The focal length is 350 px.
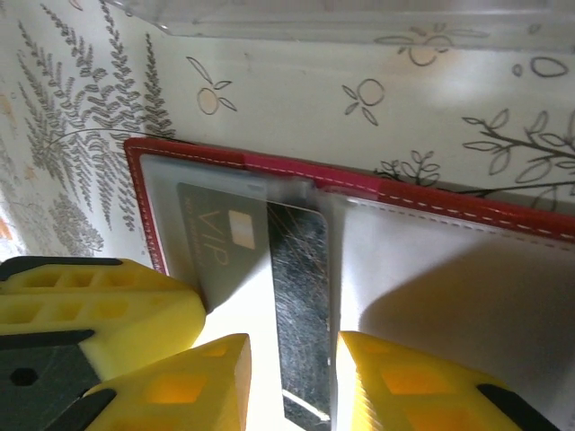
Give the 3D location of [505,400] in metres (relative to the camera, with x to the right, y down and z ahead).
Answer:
(0.036, 0.031, 0.058)

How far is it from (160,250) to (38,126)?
0.379ft

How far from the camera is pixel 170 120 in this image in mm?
119

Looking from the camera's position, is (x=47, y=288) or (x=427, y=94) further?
(x=47, y=288)

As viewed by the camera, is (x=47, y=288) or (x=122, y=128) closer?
(x=47, y=288)

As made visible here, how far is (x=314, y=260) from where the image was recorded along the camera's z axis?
9.6 cm

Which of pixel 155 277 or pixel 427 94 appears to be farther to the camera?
pixel 155 277

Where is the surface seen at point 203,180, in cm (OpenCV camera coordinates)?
(-2.7, -1.1, 11.0)

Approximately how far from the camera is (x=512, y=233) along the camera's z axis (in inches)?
2.63

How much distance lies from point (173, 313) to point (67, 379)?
0.03 metres

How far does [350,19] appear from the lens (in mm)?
71

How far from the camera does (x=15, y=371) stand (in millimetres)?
90

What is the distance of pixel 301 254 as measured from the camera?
98mm

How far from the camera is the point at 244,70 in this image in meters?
0.09

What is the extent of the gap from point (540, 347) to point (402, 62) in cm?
6.4

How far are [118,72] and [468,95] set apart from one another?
0.12 m

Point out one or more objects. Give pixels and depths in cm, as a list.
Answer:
- VIP card (216, 238): 11.7 cm
- dark card (301, 296): 10.4 cm

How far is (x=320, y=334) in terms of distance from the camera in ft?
0.35
